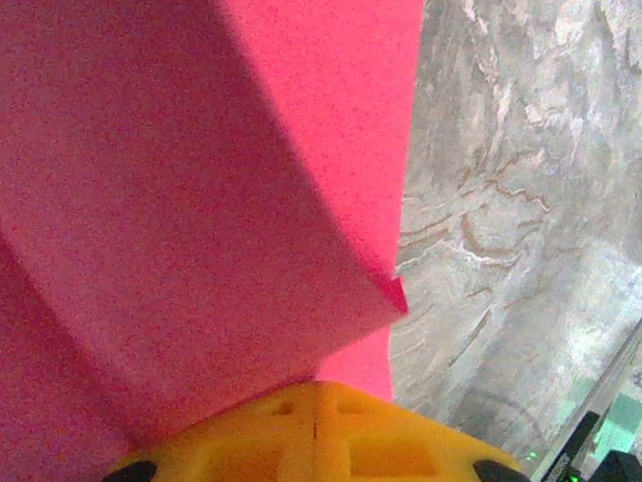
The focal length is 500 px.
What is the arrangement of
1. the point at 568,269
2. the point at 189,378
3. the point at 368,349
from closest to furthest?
1. the point at 189,378
2. the point at 368,349
3. the point at 568,269

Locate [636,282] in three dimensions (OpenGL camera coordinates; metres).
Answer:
(0.254, -0.033, -0.411)

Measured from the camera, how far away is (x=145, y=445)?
0.068 m

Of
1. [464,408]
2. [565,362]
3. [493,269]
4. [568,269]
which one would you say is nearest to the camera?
[493,269]

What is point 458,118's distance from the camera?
10.1cm

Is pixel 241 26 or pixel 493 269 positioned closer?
pixel 241 26

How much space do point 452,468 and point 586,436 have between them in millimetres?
484

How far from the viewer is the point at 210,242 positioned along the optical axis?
0.061m

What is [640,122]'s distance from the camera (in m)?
0.225

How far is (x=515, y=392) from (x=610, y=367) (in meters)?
0.325

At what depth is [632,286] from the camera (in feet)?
1.333

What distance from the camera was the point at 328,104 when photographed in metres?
0.066

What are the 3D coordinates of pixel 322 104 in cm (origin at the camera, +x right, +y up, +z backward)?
(0.0, 1.8, -6.5)

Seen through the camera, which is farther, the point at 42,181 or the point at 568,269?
the point at 568,269

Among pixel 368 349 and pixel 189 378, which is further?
pixel 368 349

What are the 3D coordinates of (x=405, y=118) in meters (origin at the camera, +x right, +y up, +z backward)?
(0.013, 0.019, -0.078)

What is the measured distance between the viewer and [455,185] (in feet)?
0.361

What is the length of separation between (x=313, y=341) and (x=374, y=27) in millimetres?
49

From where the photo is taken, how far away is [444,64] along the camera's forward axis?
0.090 meters

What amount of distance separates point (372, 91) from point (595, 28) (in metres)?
0.107

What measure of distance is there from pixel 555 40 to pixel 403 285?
73 millimetres

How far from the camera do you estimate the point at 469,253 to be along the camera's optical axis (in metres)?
0.129

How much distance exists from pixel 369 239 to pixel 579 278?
19.7 centimetres
